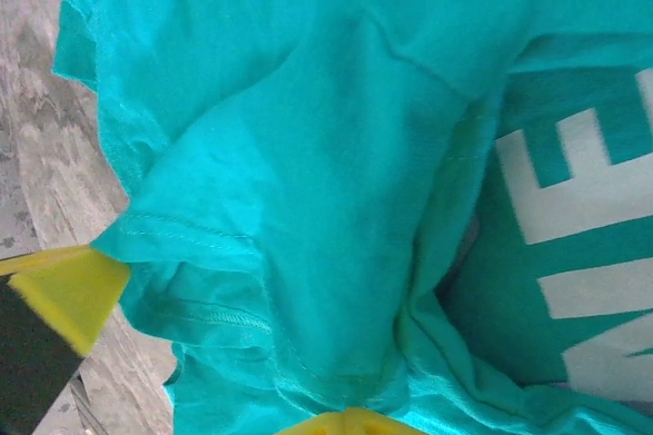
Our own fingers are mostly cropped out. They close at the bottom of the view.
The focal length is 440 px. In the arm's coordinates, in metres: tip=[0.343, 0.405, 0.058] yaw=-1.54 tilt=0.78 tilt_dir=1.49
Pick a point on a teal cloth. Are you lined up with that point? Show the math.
Teal cloth: at (297, 147)
Going straight down, the gripper lands at: (387, 399)
Offset right in the picture: about -0.019 m
Offset up in the picture: about 0.058 m
Picture right, in the arm's axes = (cos(yaw), sin(yaw)) = (cos(-1.54), sin(-1.54)) = (0.031, -1.000)
Picture up, in the arm's axes = (-sin(yaw), cos(yaw)) = (1.000, 0.031)
Move = offset right * picture right + offset up * picture up = -0.019 * (0.031, -1.000) + 0.058 * (1.000, 0.031) = (0.057, 0.021) m
Target = tip + move = (0.343, 0.405) + (0.057, 0.021) = (0.400, 0.426) m
Length of the move = sqrt(0.057^2 + 0.021^2) = 0.061 m
Lined up (within 0.02 m)? 0.061 >= 0.02, so no
